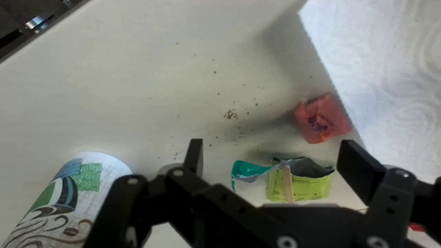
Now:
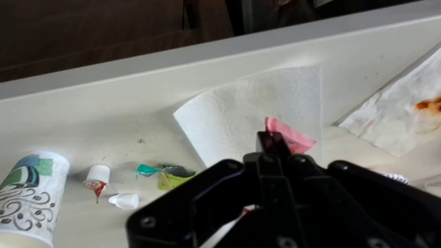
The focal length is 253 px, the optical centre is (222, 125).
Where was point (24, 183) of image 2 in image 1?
[53, 206]
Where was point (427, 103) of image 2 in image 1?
out of view
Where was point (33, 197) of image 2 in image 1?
[64, 232]
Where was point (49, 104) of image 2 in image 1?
[60, 60]
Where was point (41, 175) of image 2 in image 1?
[81, 191]
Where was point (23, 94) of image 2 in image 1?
[19, 49]
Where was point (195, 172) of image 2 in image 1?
[334, 166]
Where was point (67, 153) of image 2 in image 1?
[121, 152]
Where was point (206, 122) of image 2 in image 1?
[371, 40]
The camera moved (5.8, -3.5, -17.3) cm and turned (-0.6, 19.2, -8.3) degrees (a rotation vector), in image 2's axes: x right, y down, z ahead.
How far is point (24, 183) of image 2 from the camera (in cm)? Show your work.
Match in image 1: (53, 206)
Lens distortion: small
Without the rotation = (53, 206) rotated by (0.6, -19.2, 8.3) degrees = (-128, 191)
Disparity in x = -128 - 24 = -152 px
Pixels from centre = -128 - 222 = -350 px
Depth = (focal length × move right - pixels from centre × move ahead) / disparity = (253 × 5.8 - (-350) × (-17.3)) / (-152) = (1467.4 - 6055) / (-152) = -4587.6 / (-152) = 30.2 cm
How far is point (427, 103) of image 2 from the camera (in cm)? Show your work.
Match in image 1: out of view, so can't triangulate
Estimated depth ≈ 35.1 cm
